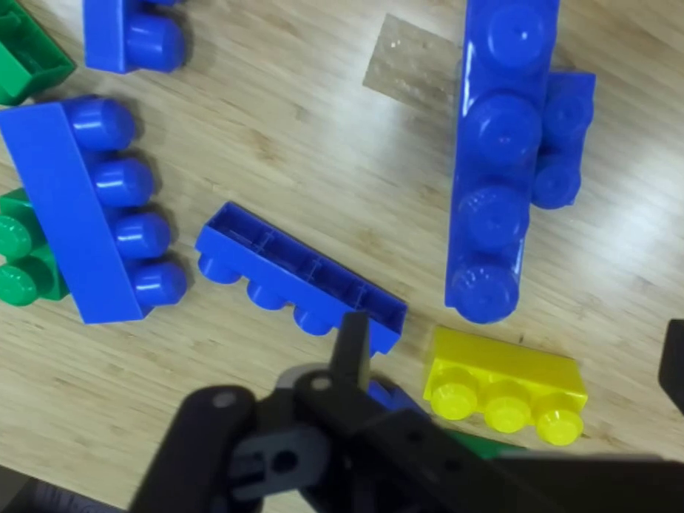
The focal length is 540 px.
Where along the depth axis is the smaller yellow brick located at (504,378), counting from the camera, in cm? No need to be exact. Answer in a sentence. The smaller yellow brick located at (504,378) lies at roughly 32 centimeters from the camera.
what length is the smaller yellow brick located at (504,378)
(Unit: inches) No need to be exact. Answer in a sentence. In real life, the smaller yellow brick located at (504,378) is about 4 inches long.
